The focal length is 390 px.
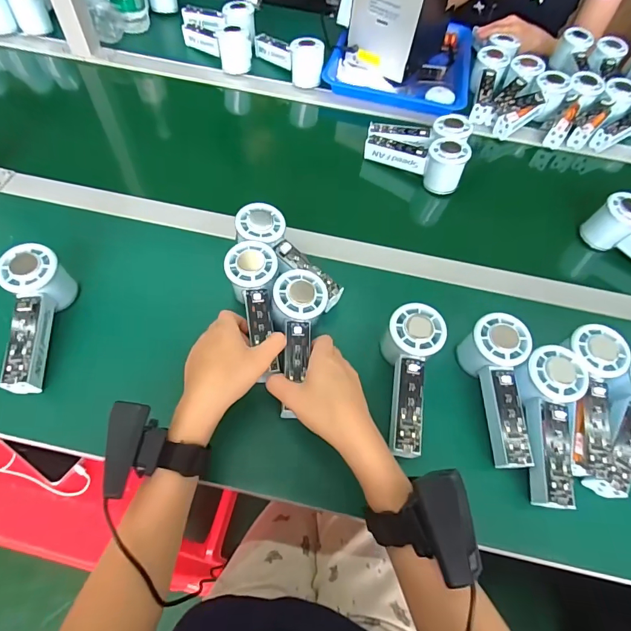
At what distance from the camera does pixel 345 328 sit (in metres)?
0.468

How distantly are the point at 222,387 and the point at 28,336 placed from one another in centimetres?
22.0

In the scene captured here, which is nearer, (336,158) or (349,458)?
(349,458)

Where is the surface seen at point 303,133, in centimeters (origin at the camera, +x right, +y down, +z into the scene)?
(-3.5, -49.8, 111.4)

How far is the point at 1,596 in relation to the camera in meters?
0.860

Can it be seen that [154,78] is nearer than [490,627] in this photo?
No

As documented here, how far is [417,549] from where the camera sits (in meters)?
0.269

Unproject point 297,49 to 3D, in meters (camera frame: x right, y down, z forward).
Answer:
(-0.031, -0.442, 0.679)

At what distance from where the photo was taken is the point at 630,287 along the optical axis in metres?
0.566

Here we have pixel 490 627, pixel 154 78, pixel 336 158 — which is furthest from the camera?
pixel 336 158

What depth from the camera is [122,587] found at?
294 millimetres

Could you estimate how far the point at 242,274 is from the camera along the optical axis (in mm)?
422

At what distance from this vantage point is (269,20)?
795 mm

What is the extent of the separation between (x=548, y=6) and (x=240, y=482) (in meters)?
1.163

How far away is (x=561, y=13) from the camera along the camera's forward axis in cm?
93.7

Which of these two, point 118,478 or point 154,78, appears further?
point 154,78

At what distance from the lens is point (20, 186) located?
550mm

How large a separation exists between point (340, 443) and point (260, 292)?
0.184m

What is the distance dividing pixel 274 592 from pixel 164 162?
3.189 feet

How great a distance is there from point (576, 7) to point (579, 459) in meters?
1.053

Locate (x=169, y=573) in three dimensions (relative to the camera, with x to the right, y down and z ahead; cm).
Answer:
(-11.9, 21.2, 30.1)

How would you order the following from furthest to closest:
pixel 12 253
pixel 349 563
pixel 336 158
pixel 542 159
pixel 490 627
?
pixel 336 158 > pixel 542 159 > pixel 349 563 > pixel 12 253 > pixel 490 627

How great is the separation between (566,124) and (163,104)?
0.822 metres
